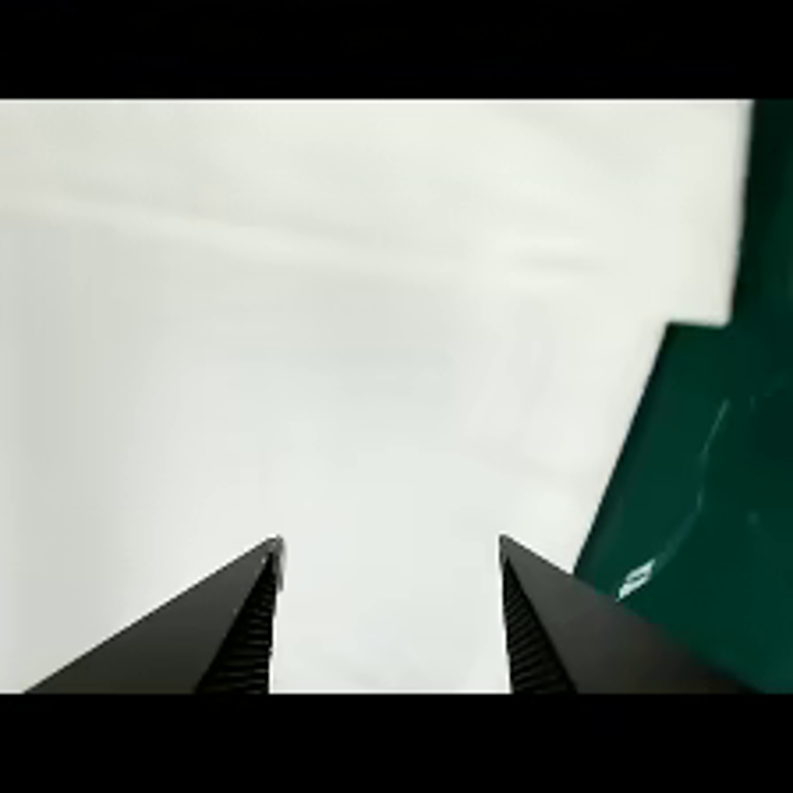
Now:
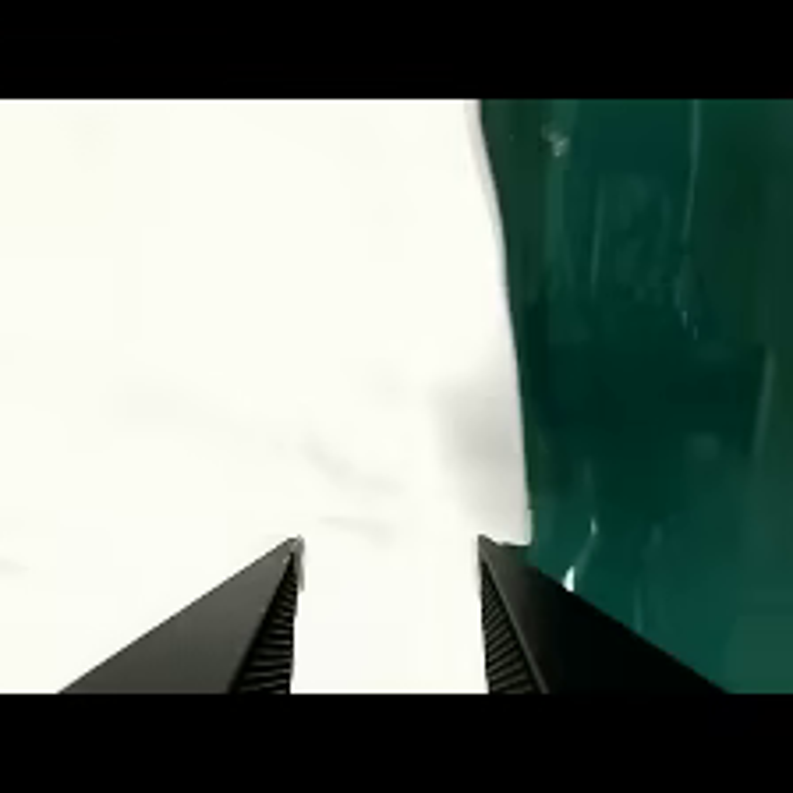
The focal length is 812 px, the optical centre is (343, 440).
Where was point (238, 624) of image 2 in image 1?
on the gripper
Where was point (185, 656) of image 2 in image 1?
on the gripper
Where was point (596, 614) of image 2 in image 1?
on the gripper
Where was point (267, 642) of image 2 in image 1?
on the gripper
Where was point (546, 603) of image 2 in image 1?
on the gripper
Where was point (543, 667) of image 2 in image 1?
on the gripper
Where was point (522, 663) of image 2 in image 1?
on the gripper
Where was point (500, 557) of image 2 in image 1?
on the gripper
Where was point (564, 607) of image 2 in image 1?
on the gripper
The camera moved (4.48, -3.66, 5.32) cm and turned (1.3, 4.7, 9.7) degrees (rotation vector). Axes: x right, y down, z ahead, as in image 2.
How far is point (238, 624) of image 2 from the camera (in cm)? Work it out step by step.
In image 1: it moves with the camera, so can't triangulate
Estimated depth ≈ 12.4 cm
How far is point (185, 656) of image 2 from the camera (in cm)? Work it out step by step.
In image 1: it moves with the camera, so can't triangulate
Estimated depth ≈ 11.2 cm
